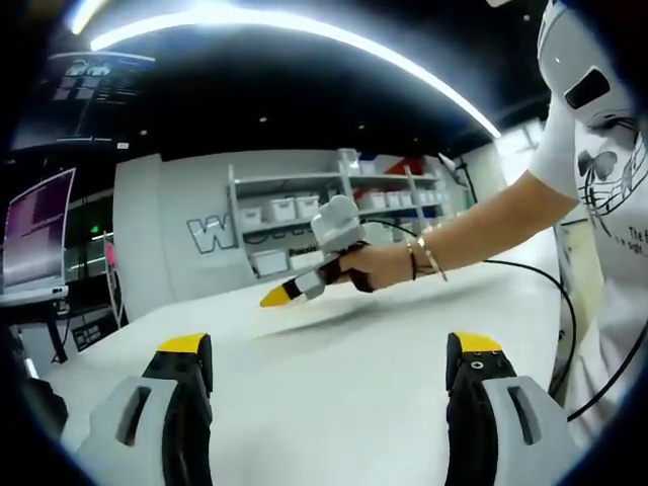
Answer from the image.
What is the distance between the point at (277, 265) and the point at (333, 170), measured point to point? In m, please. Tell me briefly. Looks like 1.97 metres.
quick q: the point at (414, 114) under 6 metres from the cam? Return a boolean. True
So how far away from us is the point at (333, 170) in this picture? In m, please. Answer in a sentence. It's 3.70 metres away.
